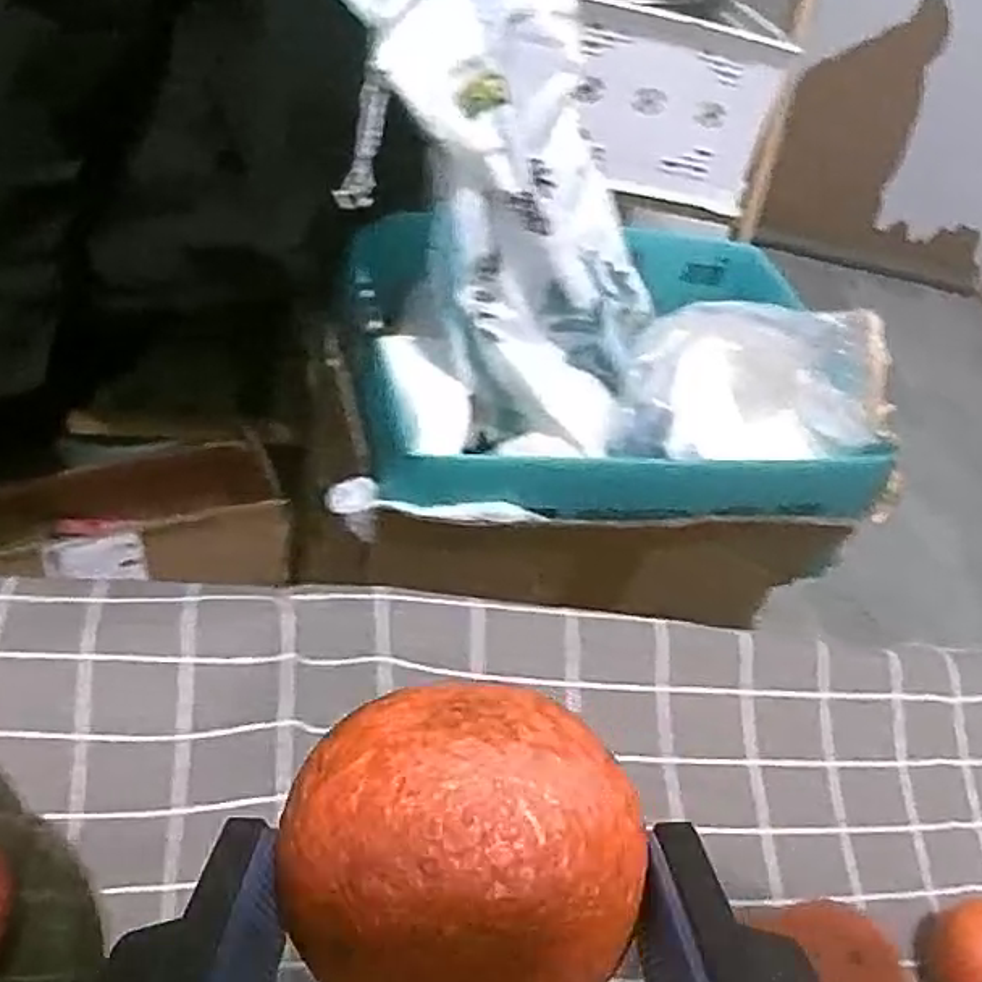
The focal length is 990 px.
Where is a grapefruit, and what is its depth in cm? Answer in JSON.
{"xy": [462, 835], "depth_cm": 9.9}
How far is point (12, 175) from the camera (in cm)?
47.1
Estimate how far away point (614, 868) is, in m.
0.102
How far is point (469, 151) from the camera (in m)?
0.512
